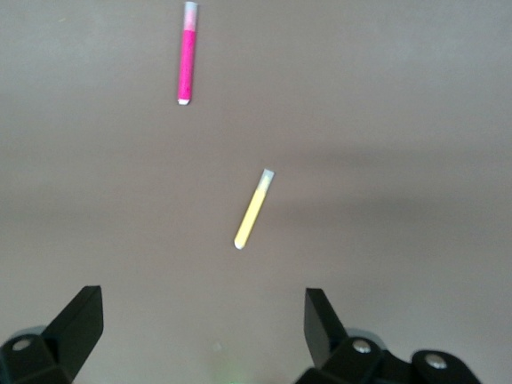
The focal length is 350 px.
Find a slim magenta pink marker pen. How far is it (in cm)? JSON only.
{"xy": [190, 8], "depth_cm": 45.1}
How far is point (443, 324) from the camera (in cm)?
58.3
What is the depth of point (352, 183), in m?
0.516
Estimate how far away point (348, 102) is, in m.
0.485
